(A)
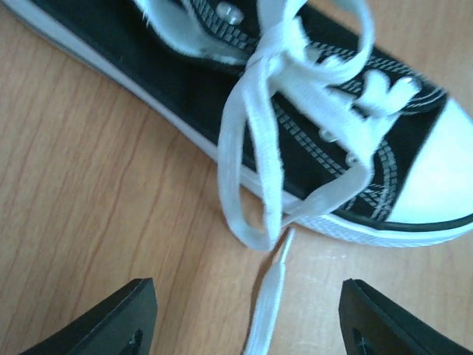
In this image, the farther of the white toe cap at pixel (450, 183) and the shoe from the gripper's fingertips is the white toe cap.
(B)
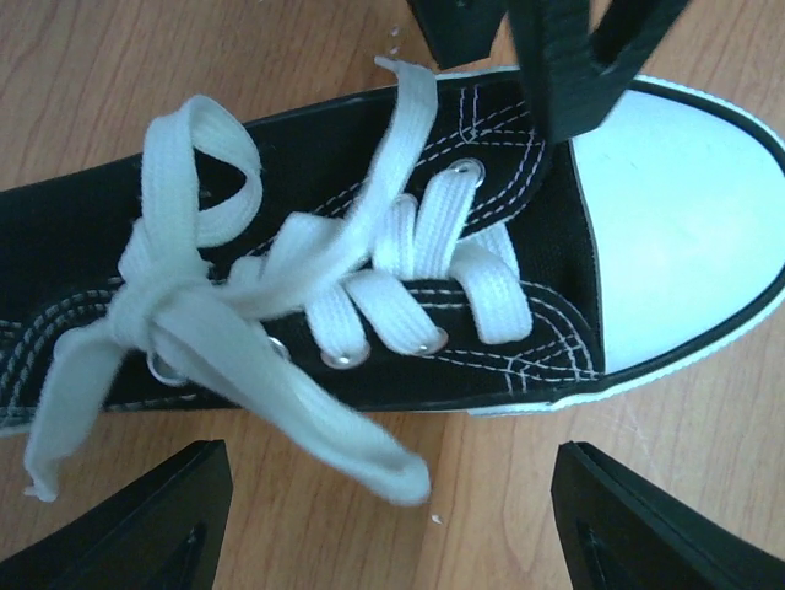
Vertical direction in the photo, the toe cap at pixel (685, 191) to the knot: down.
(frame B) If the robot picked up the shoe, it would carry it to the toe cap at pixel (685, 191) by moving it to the right in the frame.
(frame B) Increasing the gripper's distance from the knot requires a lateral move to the right.
